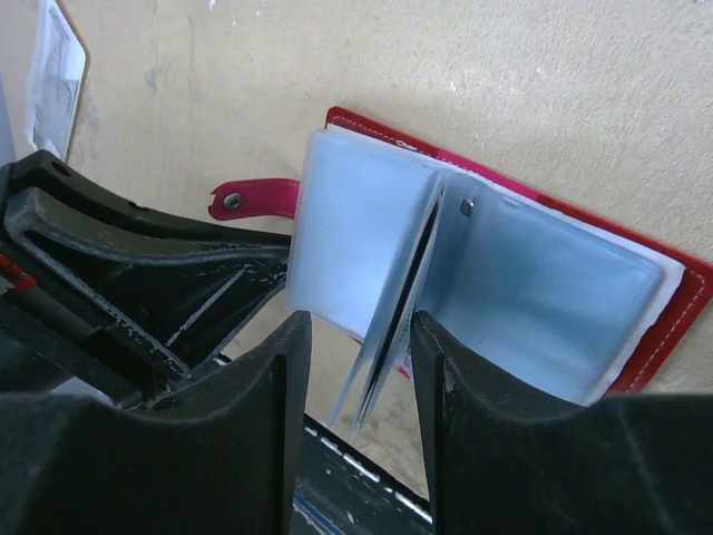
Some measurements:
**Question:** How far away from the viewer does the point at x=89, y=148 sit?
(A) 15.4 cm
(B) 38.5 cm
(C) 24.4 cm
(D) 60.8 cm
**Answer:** B

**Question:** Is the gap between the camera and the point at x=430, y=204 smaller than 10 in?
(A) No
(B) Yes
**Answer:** B

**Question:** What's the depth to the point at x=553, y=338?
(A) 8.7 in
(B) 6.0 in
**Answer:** B

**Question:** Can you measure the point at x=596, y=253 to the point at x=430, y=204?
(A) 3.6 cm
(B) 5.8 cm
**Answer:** B

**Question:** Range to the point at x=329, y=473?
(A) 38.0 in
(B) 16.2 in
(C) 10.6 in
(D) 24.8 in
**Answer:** C

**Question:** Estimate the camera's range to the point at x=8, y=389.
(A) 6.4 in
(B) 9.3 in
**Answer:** A

